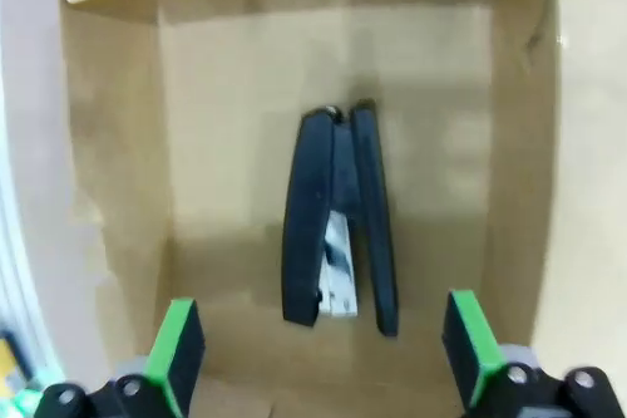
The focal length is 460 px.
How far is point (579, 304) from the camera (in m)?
0.151
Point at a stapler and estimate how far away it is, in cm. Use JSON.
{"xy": [336, 185], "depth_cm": 21.7}
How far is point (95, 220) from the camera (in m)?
0.180
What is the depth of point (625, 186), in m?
0.139
